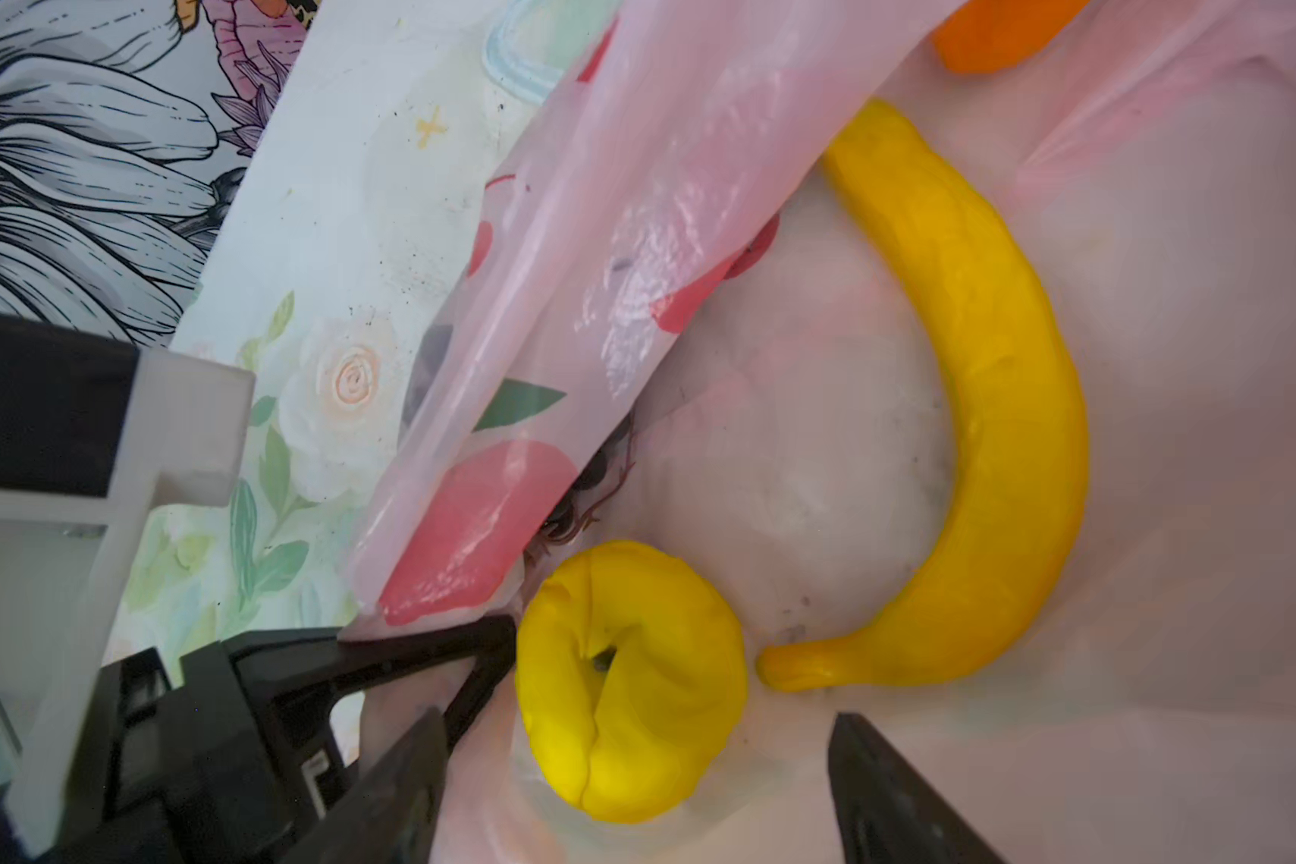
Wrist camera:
### Seen from the camera, does reaching the yellow lemon from its left put the hand between the banana and the yellow lemon?
A. no
B. yes
A

### In the camera image, is it false that the banana isn't on the yellow lemon's right?
A. yes
B. no
A

### Treated as a south-up map, would the yellow lemon lie to the north of the banana?
A. yes
B. no
A

### Does a leftward nudge carry the orange at (1012, 18) toward the centre or away from the centre of the image?
A. toward the centre
B. away from the centre
A

